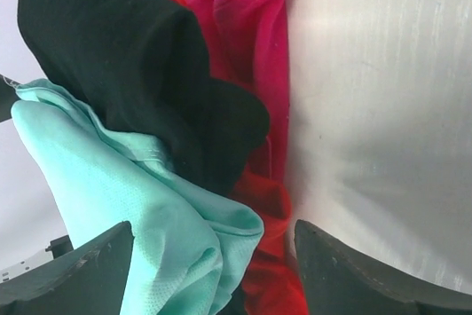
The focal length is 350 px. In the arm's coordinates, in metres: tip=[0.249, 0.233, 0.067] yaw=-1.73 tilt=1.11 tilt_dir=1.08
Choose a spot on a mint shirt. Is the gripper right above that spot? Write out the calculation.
Mint shirt: at (136, 219)
Where the gripper would land: (213, 229)
Offset right in the image ≈ -0.019 m
Offset up in the image ≈ 0.002 m
Image right, in the arm's axes = (cos(yaw), sin(yaw)) = (cos(-1.73), sin(-1.73)) = (-0.159, -0.987)
Image up, in the arm's axes = (-sin(yaw), cos(yaw)) = (0.987, -0.159)
Move = offset right × image right + offset up × image up = -0.019 × (-0.159, -0.987) + 0.002 × (0.987, -0.159) = (0.005, 0.018) m
Goal = tip + move = (0.249, 0.233) + (0.005, 0.018) = (0.254, 0.251) m
Distance to move = √(0.005² + 0.018²) = 0.019 m
Lined up (within 0.02 m)? 0.019 < 0.02, so yes
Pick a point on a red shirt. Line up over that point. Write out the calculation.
Red shirt: at (273, 308)
Where the gripper would land: (213, 229)
Offset right in the image ≈ 0.004 m
Offset up in the image ≈ -0.073 m
Image right, in the arm's axes = (cos(yaw), sin(yaw)) = (cos(-1.73), sin(-1.73)) = (-0.159, -0.987)
Image up, in the arm's axes = (-sin(yaw), cos(yaw)) = (0.987, -0.159)
Move = offset right × image right + offset up × image up = 0.004 × (-0.159, -0.987) + (-0.073) × (0.987, -0.159) = (-0.073, 0.008) m
Goal = tip + move = (0.249, 0.233) + (-0.073, 0.008) = (0.176, 0.241) m
Distance to move = √((-0.073)² + 0.008²) = 0.073 m
Already lined up (within 0.02 m)? 0.073 ≥ 0.02, so no
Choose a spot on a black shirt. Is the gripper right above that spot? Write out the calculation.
Black shirt: at (136, 68)
Where the gripper would land: (213, 229)
Offset right in the image ≈ -0.031 m
Offset up in the image ≈ 0.062 m
Image right, in the arm's axes = (cos(yaw), sin(yaw)) = (cos(-1.73), sin(-1.73)) = (-0.159, -0.987)
Image up, in the arm's axes = (-sin(yaw), cos(yaw)) = (0.987, -0.159)
Move = offset right × image right + offset up × image up = -0.031 × (-0.159, -0.987) + 0.062 × (0.987, -0.159) = (0.066, 0.021) m
Goal = tip + move = (0.249, 0.233) + (0.066, 0.021) = (0.315, 0.254) m
Distance to move = √(0.066² + 0.021²) = 0.069 m
Lined up (within 0.02 m)? 0.069 ≥ 0.02, so no
